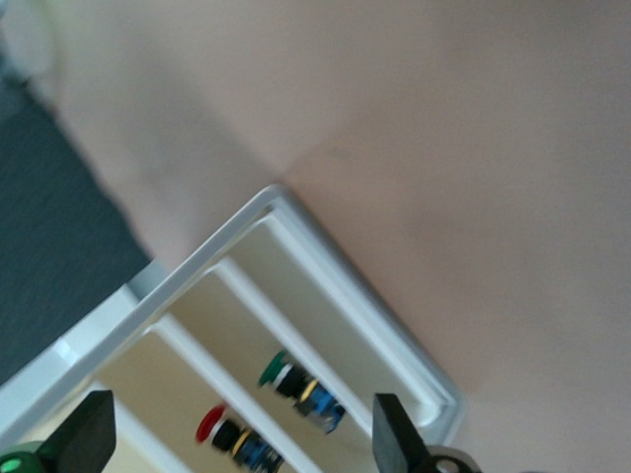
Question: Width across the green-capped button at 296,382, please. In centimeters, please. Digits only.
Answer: 3.3

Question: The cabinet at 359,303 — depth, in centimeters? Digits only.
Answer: 40.5

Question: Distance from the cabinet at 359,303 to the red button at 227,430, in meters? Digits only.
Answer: 0.163

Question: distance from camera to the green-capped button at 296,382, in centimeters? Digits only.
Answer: 38.5

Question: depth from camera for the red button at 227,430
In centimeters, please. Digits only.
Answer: 38.4

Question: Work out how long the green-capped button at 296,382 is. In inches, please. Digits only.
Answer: 3.1

